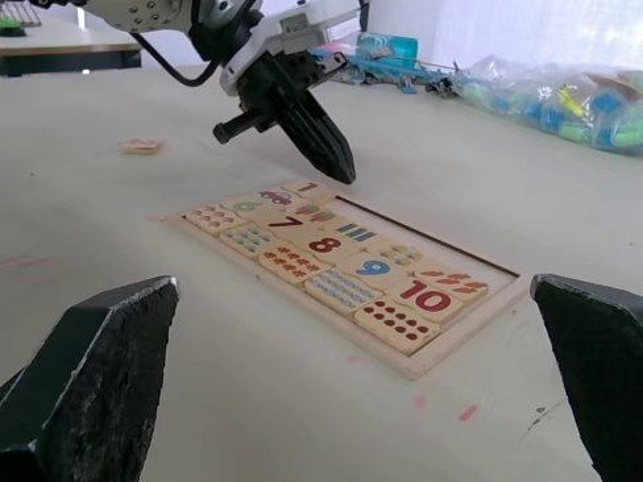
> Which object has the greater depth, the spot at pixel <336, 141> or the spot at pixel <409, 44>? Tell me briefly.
Probably the spot at pixel <409, 44>.
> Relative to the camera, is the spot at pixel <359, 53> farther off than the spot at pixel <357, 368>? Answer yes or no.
yes
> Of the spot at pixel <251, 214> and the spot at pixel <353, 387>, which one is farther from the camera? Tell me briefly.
The spot at pixel <251, 214>, it's more distant.
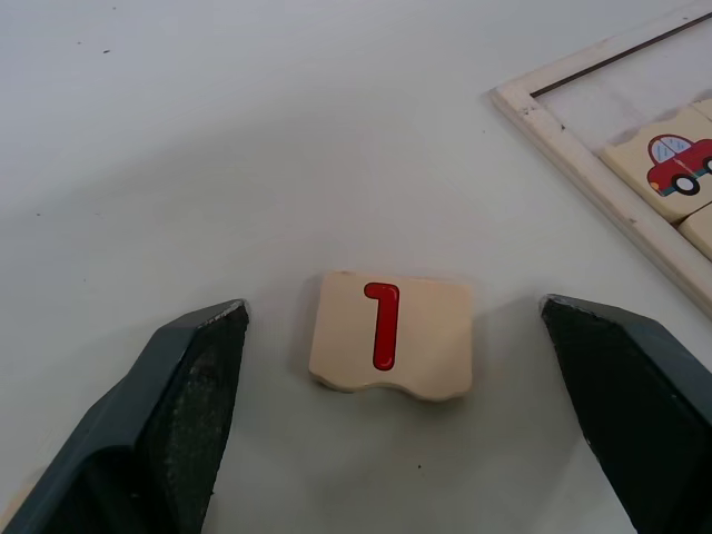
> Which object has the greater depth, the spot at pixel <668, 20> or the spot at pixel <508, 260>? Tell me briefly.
Probably the spot at pixel <668, 20>.
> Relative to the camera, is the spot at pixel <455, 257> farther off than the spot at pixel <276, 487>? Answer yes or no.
yes
